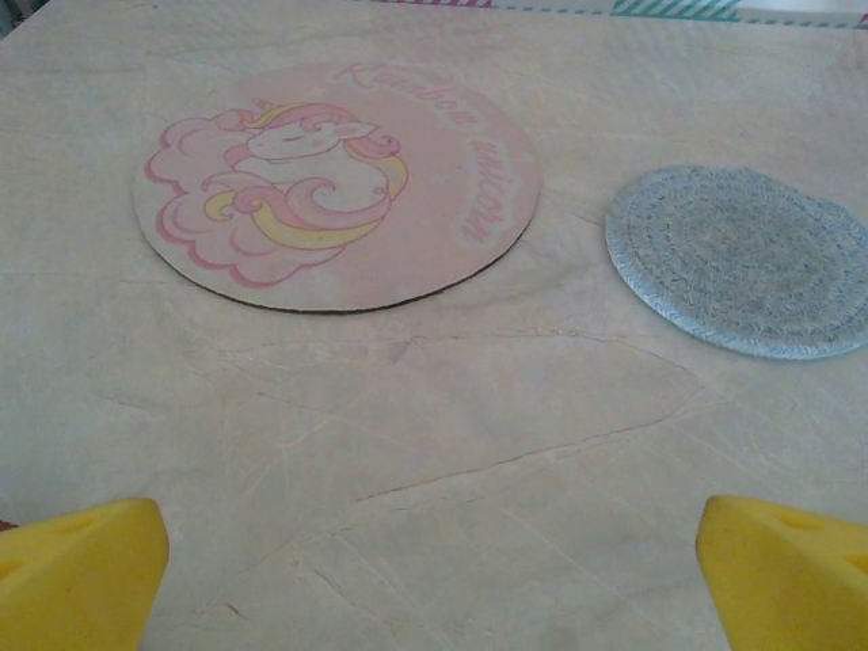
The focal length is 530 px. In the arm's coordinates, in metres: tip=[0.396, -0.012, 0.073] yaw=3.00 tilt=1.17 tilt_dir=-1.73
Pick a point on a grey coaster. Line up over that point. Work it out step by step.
Grey coaster: pixel (739, 259)
Going straight down, the gripper lands at: (419, 605)
Offset right in the picture ~ 0.128 m
Offset up in the picture ~ 0.125 m
Picture right, in the arm's axes = (cos(yaw), sin(yaw)) = (cos(3.00), sin(3.00)) = (-0.990, 0.141)
Picture up, in the arm's axes = (-sin(yaw), cos(yaw)) = (-0.141, -0.990)
Move = offset right * picture right + offset up * picture up = 0.128 * (-0.990, 0.141) + 0.125 * (-0.141, -0.990) = (-0.144, -0.106) m
Goal = tip + move = (0.396, -0.012) + (-0.144, -0.106) = (0.252, -0.118) m
Length of the move = sqrt((-0.144)**2 + (-0.106)**2) = 0.179 m
Lined up before moving (within 0.02 m)? 0.179 >= 0.02, so no
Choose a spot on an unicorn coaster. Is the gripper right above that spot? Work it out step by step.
Unicorn coaster: pixel (337, 183)
Going straight down, the gripper lands at: (419, 605)
Offset right in the picture ~ -0.038 m
Offset up in the picture ~ 0.168 m
Picture right, in the arm's axes = (cos(yaw), sin(yaw)) = (cos(3.00), sin(3.00)) = (-0.990, 0.141)
Picture up, in the arm's axes = (-sin(yaw), cos(yaw)) = (-0.141, -0.990)
Move = offset right * picture right + offset up * picture up = -0.038 * (-0.990, 0.141) + 0.168 * (-0.141, -0.990) = (0.014, -0.172) m
Goal = tip + move = (0.396, -0.012) + (0.014, -0.172) = (0.410, -0.184) m
Length of the move = sqrt(0.014**2 + (-0.172)**2) = 0.173 m
Lined up (within 0.02 m)? 0.173 >= 0.02, so no
